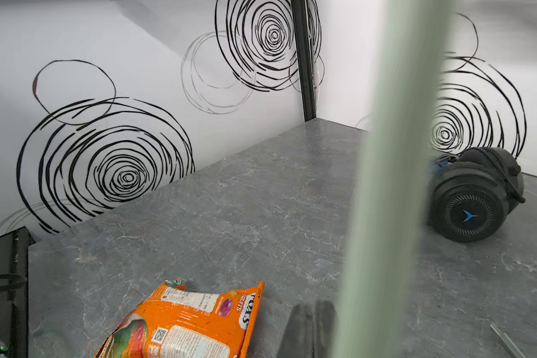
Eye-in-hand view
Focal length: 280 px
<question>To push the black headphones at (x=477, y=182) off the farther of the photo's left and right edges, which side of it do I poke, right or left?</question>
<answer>right</answer>
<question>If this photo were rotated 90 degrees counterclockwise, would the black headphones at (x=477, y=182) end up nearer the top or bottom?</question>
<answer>top</answer>
